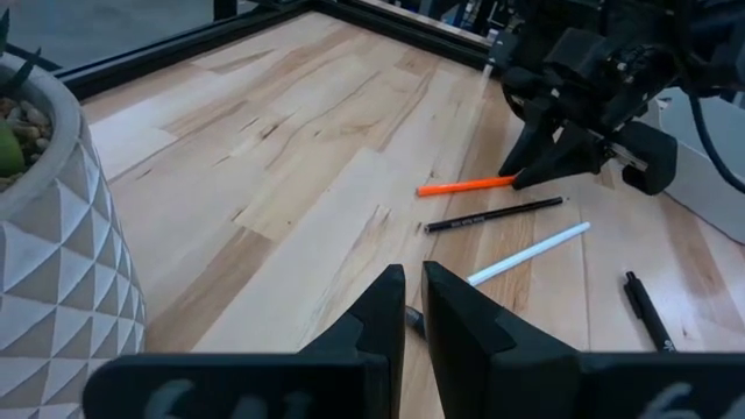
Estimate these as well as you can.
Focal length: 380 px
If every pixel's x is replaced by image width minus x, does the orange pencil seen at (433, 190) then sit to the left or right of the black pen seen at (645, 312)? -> right
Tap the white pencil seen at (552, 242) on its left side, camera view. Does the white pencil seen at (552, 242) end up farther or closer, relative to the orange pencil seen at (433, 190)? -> farther
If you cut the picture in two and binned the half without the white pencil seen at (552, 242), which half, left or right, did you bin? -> left
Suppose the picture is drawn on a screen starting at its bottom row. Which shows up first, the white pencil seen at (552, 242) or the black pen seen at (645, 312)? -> the black pen
